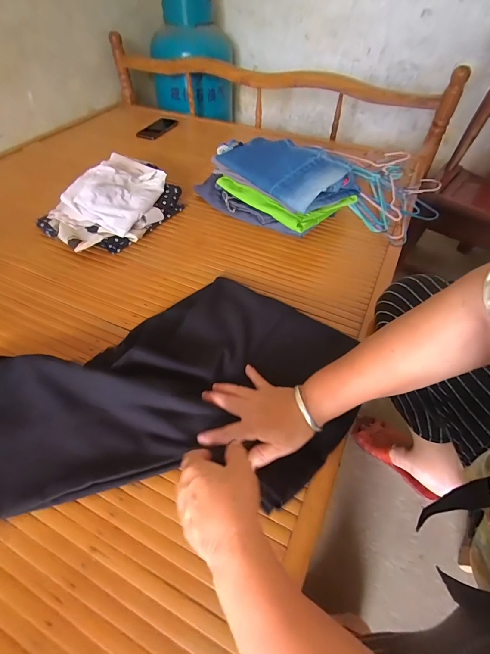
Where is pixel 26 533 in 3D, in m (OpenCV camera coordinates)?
(-0.244, 0.231, 0.361)

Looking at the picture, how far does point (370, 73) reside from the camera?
4.204ft

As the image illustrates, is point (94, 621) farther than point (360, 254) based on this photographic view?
No

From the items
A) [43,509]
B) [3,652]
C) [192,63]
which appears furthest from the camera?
[192,63]

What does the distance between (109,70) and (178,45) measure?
275mm

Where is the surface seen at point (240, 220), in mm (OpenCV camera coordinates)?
(-12, -250, 759)

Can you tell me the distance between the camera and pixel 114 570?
13.48 inches

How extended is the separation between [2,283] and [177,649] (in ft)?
2.10

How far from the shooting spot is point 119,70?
1.24m

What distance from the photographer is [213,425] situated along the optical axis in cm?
41.9

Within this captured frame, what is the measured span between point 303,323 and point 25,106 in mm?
1175

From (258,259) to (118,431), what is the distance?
1.383 ft

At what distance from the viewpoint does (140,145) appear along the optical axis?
3.430ft

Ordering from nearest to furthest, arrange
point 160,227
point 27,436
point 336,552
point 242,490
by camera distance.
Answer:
point 242,490, point 27,436, point 336,552, point 160,227

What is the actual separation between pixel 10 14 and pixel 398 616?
5.366 feet

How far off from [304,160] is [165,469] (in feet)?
2.18

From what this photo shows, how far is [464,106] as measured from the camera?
1.24m

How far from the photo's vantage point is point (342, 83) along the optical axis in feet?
3.26

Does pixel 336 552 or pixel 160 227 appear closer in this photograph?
pixel 336 552

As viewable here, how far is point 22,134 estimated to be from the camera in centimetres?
105.1

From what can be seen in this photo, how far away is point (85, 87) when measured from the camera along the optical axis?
107.7cm

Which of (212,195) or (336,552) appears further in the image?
(212,195)

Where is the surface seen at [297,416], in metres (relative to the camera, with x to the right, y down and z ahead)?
(0.061, 0.104, 0.374)
